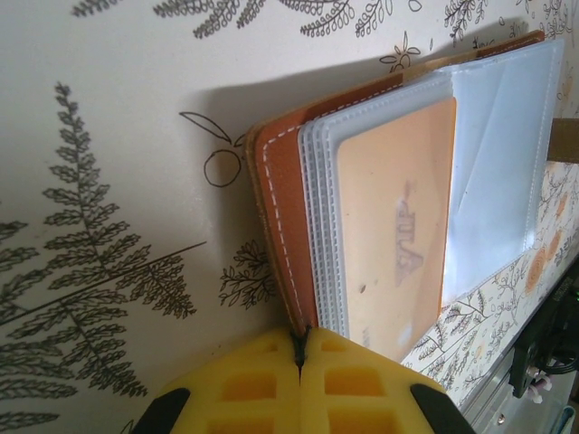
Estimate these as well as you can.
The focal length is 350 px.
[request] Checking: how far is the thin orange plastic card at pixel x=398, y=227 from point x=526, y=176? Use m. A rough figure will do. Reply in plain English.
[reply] distance from the thin orange plastic card at pixel x=398, y=227 to point x=526, y=176 is roughly 0.10 m
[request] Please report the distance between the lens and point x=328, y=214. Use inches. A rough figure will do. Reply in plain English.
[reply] The range from the camera to point x=328, y=214 is 3 in.
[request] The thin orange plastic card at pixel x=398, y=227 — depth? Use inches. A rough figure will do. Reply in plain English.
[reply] The z-distance from the camera to the thin orange plastic card at pixel x=398, y=227 is 4 in.
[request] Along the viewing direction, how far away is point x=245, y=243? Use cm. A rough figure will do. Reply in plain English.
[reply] Point x=245, y=243 has a depth from the camera of 8 cm.
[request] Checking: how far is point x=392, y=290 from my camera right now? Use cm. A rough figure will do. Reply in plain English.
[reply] The z-distance from the camera to point x=392, y=290 is 10 cm.
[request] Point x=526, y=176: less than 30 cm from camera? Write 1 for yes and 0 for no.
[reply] 1
